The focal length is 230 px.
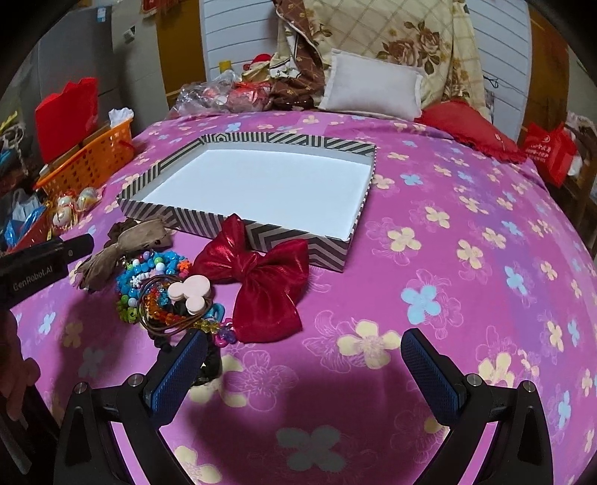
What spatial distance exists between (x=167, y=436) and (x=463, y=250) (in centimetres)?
31.5

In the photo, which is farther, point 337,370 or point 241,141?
point 241,141

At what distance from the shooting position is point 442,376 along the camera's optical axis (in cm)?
6.6

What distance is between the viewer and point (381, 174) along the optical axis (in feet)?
1.016

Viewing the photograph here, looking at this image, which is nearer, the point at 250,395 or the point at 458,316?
the point at 250,395

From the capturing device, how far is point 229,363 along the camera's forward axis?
0.143m

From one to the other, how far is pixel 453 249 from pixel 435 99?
94.5cm

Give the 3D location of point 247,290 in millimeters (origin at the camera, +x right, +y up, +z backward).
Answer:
(-38, -18, -162)

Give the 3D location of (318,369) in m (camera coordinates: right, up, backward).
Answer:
(0.012, -0.068, -0.140)

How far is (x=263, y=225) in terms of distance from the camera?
0.595 feet

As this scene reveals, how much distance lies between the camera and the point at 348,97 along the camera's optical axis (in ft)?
2.306

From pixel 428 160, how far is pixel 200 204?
40.6 centimetres

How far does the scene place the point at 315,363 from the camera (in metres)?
0.143

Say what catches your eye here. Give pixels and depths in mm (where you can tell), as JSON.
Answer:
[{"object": "pink mouse-shaped clip", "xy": [192, 293], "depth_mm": 162}, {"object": "red satin bow", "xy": [265, 283], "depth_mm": 162}, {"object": "tan burlap bow", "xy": [119, 254], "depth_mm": 186}, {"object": "striped box", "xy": [298, 238], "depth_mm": 165}, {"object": "red bag", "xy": [549, 153]}]

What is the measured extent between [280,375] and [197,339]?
6.7 centimetres

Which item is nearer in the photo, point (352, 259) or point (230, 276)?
point (230, 276)

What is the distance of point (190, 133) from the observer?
0.539 m

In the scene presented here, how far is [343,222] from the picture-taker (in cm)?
23.3
